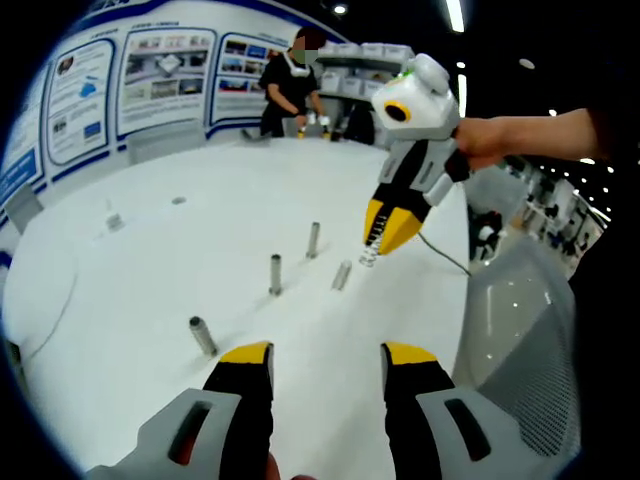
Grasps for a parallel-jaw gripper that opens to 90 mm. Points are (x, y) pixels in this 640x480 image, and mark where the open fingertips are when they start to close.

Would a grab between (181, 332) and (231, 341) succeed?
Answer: Yes

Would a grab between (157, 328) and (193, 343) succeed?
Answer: No

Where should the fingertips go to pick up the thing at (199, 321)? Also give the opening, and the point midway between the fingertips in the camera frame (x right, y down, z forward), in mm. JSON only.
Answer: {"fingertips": [[188, 346], [220, 330]], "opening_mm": 37, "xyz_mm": [-111, 87, 162]}

